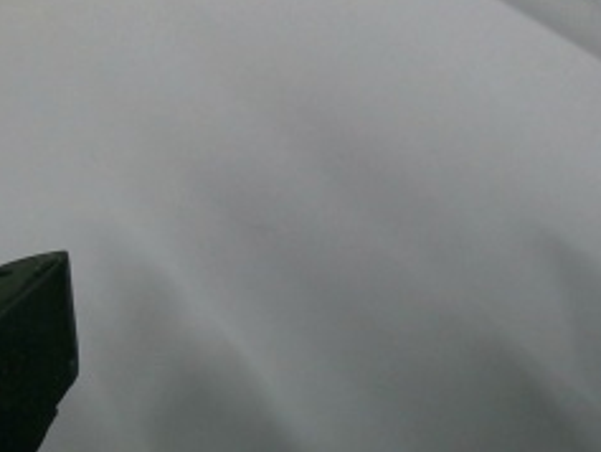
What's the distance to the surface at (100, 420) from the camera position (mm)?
The depth is 112 mm.
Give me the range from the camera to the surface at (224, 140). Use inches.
Roughly 5 in.
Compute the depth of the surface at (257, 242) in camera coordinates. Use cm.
About 13 cm from the camera.
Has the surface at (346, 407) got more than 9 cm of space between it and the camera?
yep
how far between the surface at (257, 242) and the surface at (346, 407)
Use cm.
Roughly 4 cm in a straight line.
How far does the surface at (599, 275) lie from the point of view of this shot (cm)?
Estimated at 12 cm.
